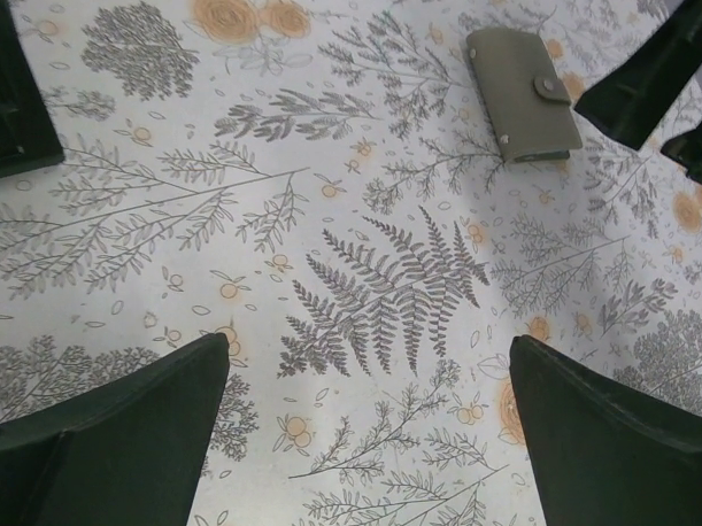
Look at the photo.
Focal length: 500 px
[request] From the tips of the fingers, how far is it to the card holder at column 522, row 86?
[reply] 30.6 centimetres.
